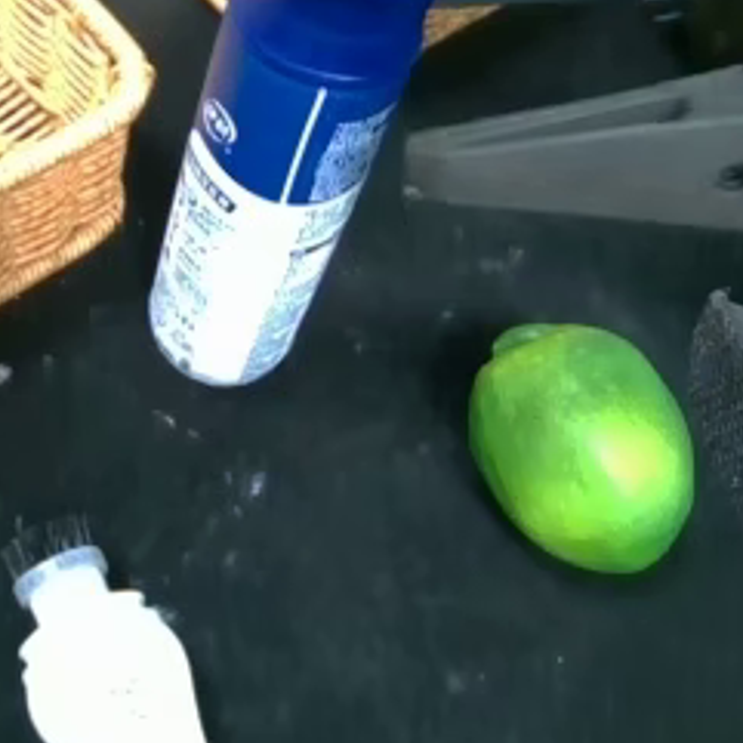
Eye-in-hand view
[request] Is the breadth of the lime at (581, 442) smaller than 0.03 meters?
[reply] Nope.
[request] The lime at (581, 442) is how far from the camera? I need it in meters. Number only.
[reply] 0.294
